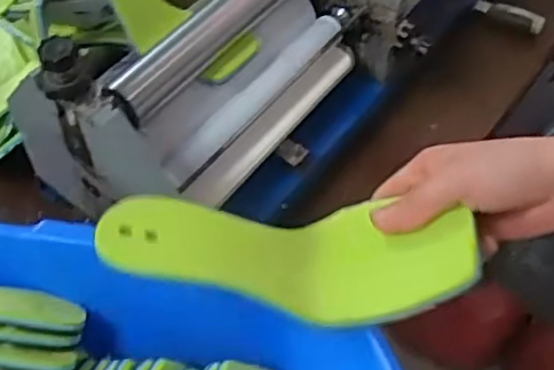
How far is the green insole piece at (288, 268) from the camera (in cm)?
39.8
